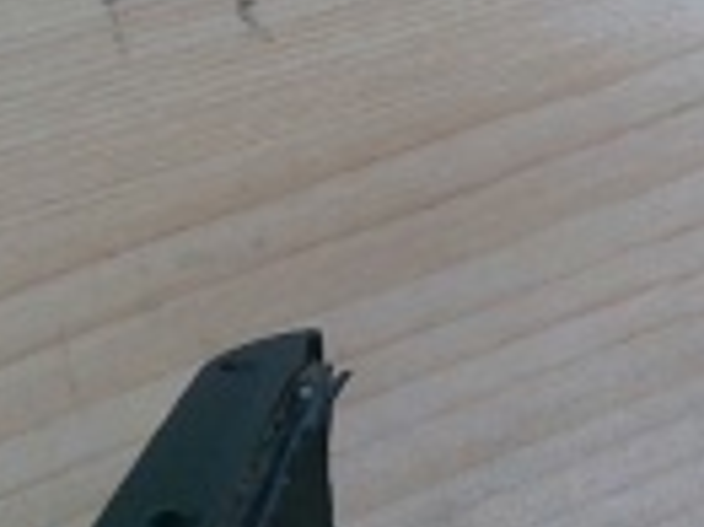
<question>Tell me the distance from the viewpoint to the spot at pixel [228, 416].</question>
<answer>About 8.7 cm from the camera.</answer>
<question>What is the depth value of the spot at pixel [561, 492]?</question>
<answer>14.0 cm, roughly.</answer>
<question>Find the distance between the spot at pixel [631, 422] and the camera.</question>
<answer>Maybe 14.4 cm.</answer>
<question>Guess how far the spot at pixel [389, 67] is from the lens.</question>
<answer>Depth: 18.7 cm.</answer>
<question>distance camera the spot at pixel [583, 524]</question>
<answer>13.7 cm.</answer>
<question>Is the spot at pixel [679, 120] less than 10 cm away from where the picture was taken?</question>
<answer>No</answer>
<question>What's the straight distance from the spot at pixel [561, 492] over to the spot at pixel [228, 416]?</question>
<answer>Best guess: 6.5 cm.</answer>
<question>camera to the spot at pixel [314, 276] distance pls</question>
<answer>About 16.5 cm.</answer>
